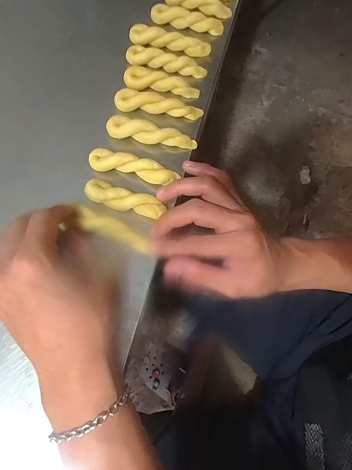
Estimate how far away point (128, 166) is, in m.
0.32
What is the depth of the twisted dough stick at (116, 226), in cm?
29.5
